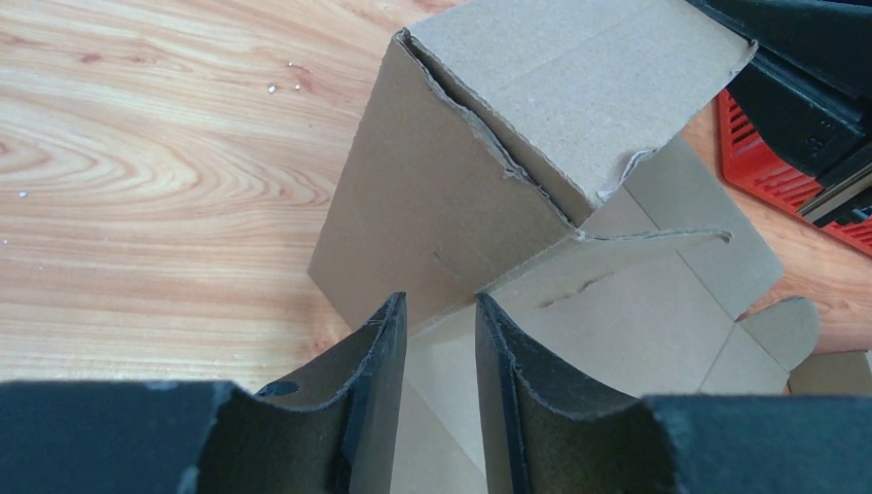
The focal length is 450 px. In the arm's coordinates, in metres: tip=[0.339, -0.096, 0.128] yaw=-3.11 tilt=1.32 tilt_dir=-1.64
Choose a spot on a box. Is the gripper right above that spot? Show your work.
Box: pixel (432, 206)
Where the gripper would land: (365, 358)
Offset right in the image ~ -0.011 m, after correcting for the viewing angle (in raw pixels, the point is right of the landing spot)
Offset up in the image ~ 0.023 m
Image right, in the arm's axes = (cos(yaw), sin(yaw)) = (cos(-3.11), sin(-3.11)) = (-1.000, -0.032)
Image up, in the arm's axes = (-sin(yaw), cos(yaw)) = (0.032, -1.000)
Move = offset right * image right + offset up * image up = -0.011 * (-1.000, -0.032) + 0.023 * (0.032, -1.000) = (0.012, -0.023) m
New position = tip + move = (0.339, -0.096) + (0.012, -0.023) = (0.351, -0.119) m
Length of the move = sqrt(0.012**2 + (-0.023)**2) = 0.026 m
Lined up (within 0.02 m)? 0.026 >= 0.02, so no
